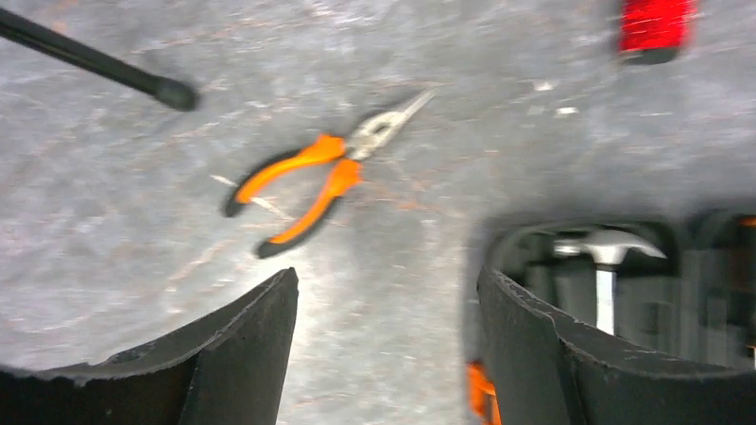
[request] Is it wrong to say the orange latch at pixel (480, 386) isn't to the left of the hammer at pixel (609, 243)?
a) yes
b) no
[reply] a
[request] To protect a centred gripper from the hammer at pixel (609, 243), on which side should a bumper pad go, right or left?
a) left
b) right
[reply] b
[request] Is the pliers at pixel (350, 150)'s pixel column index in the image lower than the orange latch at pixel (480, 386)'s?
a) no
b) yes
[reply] b
